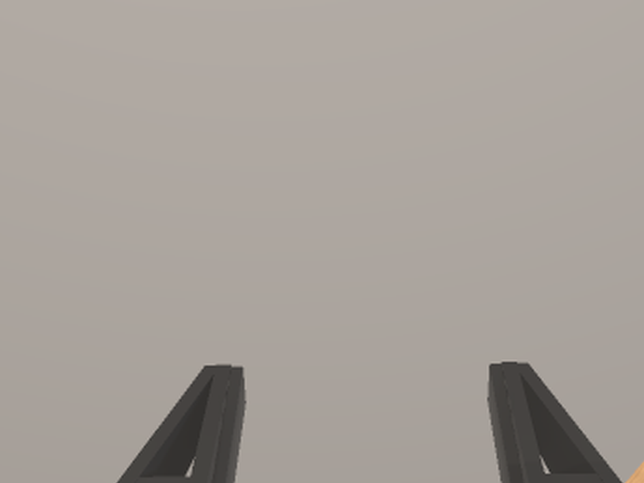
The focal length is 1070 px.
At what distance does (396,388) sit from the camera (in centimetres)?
33.2

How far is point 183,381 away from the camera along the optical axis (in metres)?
0.330

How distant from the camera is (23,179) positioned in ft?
0.965

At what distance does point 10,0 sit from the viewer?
269 mm

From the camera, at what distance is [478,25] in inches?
10.73

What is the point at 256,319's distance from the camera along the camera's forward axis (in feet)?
1.045

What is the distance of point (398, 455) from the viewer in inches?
13.63

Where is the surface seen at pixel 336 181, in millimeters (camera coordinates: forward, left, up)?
(295, -4, 17)

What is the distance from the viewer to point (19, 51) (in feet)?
0.903

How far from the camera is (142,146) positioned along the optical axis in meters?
0.289

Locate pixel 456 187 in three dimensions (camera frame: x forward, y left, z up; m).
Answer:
(0.297, -0.038, 0.015)

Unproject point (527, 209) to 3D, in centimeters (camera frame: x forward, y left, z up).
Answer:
(30.1, -5.8, 0.9)
